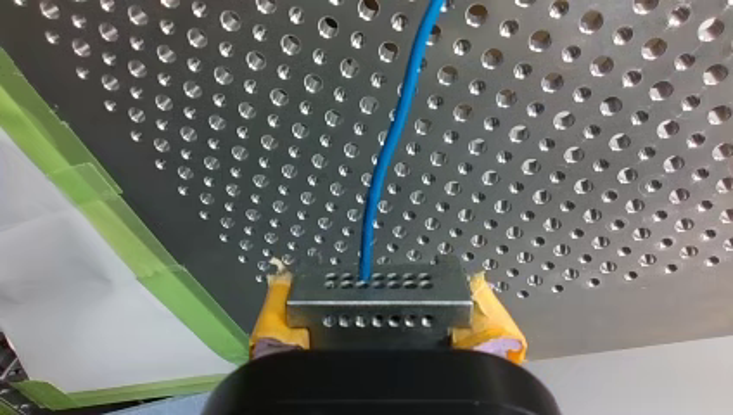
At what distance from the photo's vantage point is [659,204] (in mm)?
262

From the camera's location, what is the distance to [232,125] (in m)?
0.27

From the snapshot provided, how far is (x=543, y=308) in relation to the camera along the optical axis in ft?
1.07

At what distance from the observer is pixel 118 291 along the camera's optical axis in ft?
1.31

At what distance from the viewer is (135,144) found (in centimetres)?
29.4

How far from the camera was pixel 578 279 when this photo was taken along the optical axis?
12.03 inches

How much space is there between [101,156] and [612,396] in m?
0.38

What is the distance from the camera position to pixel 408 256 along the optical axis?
319 mm

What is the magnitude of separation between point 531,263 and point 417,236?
0.223 feet

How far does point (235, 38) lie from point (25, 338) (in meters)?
0.41

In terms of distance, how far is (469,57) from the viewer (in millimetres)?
228

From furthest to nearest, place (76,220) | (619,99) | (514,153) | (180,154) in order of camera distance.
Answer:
(76,220)
(180,154)
(514,153)
(619,99)

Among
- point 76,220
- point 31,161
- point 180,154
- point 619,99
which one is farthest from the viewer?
point 76,220

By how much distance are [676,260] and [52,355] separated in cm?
52.9

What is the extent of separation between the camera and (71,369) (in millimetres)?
512

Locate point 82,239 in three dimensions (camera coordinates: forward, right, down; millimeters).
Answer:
(364, -199, 12)

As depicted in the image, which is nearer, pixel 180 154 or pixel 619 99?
pixel 619 99

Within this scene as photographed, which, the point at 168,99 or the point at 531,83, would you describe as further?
the point at 168,99

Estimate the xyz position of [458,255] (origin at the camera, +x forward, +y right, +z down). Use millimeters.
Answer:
(310, 54, 20)

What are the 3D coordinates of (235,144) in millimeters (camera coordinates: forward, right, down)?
(282, -72, -42)

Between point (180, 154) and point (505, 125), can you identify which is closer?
point (505, 125)

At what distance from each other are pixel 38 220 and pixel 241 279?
144mm

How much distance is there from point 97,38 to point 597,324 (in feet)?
1.06
